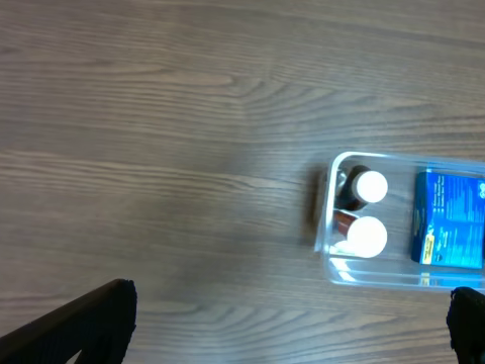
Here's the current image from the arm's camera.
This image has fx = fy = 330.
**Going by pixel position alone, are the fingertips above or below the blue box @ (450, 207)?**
below

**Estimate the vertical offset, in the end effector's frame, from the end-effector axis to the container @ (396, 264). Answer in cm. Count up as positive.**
-20.7

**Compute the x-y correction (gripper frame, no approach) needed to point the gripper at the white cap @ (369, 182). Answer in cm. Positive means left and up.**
-7.2, -6.1

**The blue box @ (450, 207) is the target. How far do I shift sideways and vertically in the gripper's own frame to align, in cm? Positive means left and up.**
-19.1, -12.8

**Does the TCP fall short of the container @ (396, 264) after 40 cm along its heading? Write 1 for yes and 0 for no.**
0

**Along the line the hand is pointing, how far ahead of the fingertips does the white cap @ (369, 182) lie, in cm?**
20.1

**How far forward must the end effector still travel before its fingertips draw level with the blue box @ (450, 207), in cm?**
27.0

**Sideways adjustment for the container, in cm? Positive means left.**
-13.5

